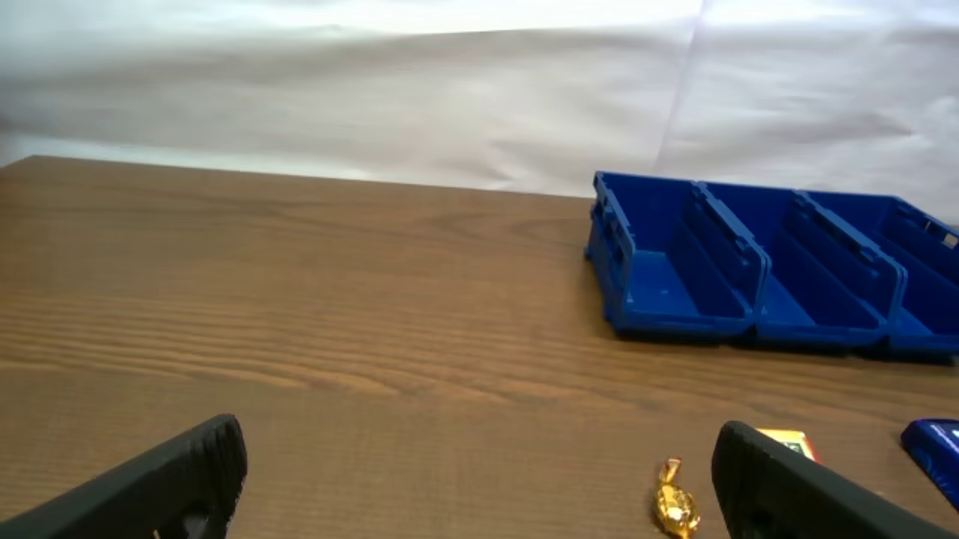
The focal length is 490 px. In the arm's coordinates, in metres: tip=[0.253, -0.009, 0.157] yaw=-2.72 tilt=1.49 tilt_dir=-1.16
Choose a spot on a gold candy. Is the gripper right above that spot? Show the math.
Gold candy: at (678, 514)
Going straight down, the gripper lands: below the image
Gap right in the image ≈ 0.115 m
Gap up in the image ≈ 0.090 m
Image right, in the arm's axes = (cos(yaw), sin(yaw)) = (cos(-2.72), sin(-2.72)) = (-0.912, -0.409)
Image up, in the arm's axes = (-sin(yaw), cos(yaw)) = (0.409, -0.912)
Move = gap right × image right + gap up × image up = 0.115 × (-0.912, -0.409) + 0.090 × (0.409, -0.912) = (-0.068, -0.129) m
Target = tip + move = (0.253, -0.009) + (-0.068, -0.129) = (0.185, -0.138) m
Distance to move = √((-0.068)² + (-0.129)²) = 0.146 m
Lined up (within 0.02 m)? 0.146 ≥ 0.02, so no
